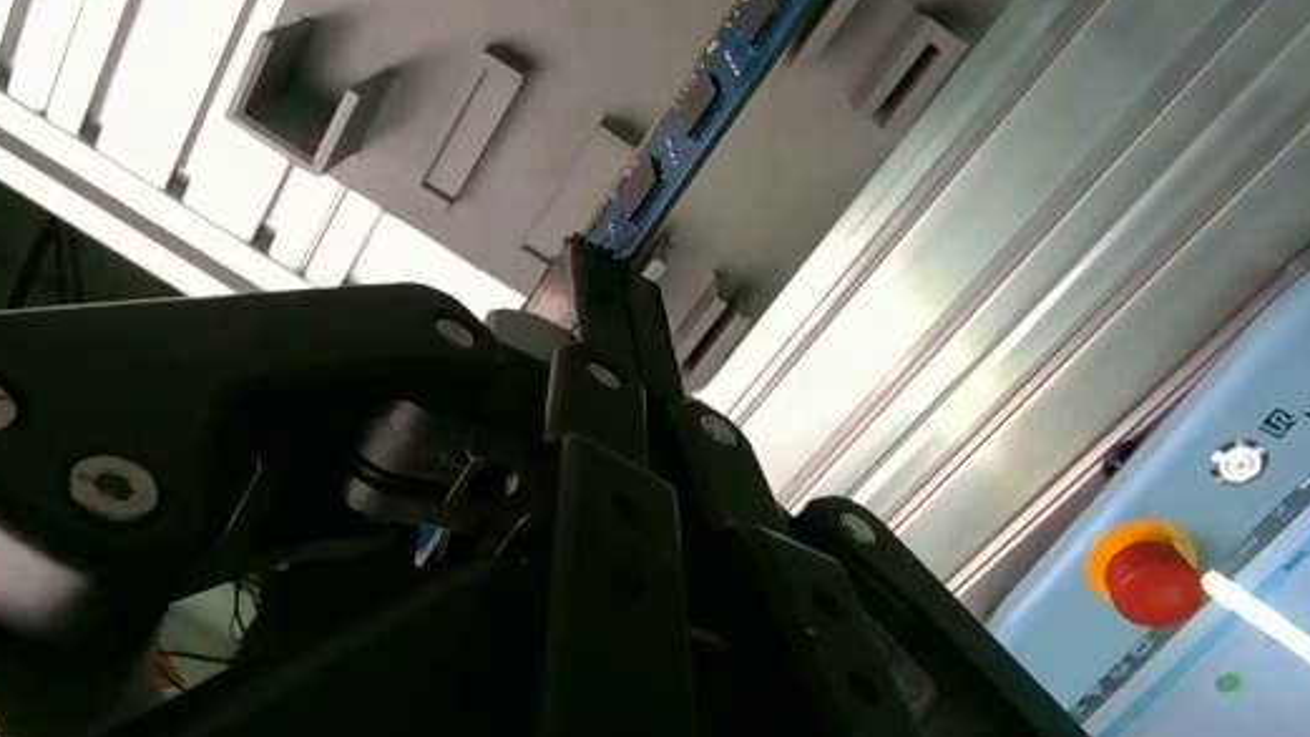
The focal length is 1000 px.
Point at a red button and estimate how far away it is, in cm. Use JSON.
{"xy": [1152, 584], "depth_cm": 34.1}
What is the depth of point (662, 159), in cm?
16.7
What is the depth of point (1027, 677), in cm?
10.6
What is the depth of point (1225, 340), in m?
0.354
